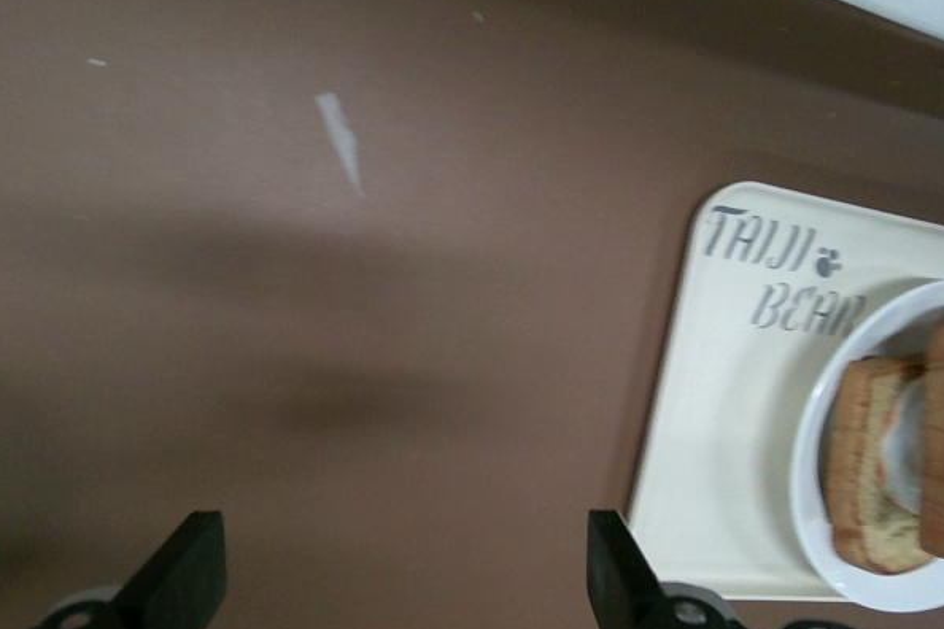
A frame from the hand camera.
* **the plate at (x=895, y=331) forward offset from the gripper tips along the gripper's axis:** 9 inches
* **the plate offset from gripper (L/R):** Right by 12 inches
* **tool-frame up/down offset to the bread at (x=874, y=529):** Down by 4 inches
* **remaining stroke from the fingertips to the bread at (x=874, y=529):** 9 inches
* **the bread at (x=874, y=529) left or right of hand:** Right
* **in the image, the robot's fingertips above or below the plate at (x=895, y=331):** Below
